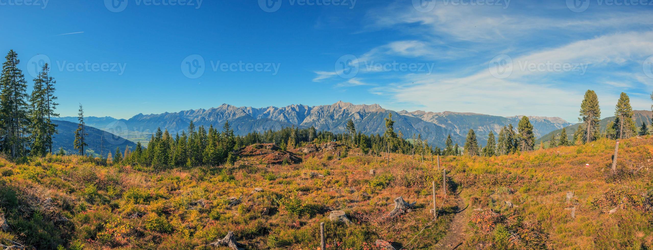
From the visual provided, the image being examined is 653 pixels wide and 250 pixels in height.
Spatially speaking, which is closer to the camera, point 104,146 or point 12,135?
point 12,135

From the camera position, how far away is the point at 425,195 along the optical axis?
924 inches

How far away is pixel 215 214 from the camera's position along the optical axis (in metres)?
16.0

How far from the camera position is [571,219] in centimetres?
1551

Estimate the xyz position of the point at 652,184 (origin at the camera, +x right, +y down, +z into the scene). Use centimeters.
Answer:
(2533, 465, 1780)

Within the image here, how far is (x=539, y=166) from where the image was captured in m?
29.2

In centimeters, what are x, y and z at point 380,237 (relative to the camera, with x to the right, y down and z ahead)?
(348, 724, 1478)

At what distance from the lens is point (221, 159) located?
60.2 meters

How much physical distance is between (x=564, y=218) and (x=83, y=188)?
34.5 metres

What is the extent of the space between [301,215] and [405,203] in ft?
28.8

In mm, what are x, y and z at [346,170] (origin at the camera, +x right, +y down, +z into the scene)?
(3334, 7497, 38125)

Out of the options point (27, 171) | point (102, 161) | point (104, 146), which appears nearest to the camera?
point (27, 171)

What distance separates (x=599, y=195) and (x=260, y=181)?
30.5 metres

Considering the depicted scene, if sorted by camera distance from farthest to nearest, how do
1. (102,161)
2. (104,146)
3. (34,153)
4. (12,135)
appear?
1. (104,146)
2. (34,153)
3. (12,135)
4. (102,161)

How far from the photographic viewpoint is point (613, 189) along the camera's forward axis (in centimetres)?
1636

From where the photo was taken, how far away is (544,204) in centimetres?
1855

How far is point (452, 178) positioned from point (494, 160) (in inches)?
478

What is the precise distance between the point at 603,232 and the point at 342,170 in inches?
1093

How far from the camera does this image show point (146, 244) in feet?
39.1

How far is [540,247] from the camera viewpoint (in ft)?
43.5

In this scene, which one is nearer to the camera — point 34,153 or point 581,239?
point 581,239

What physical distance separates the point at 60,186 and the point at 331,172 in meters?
27.6

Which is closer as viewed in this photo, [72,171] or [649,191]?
[649,191]
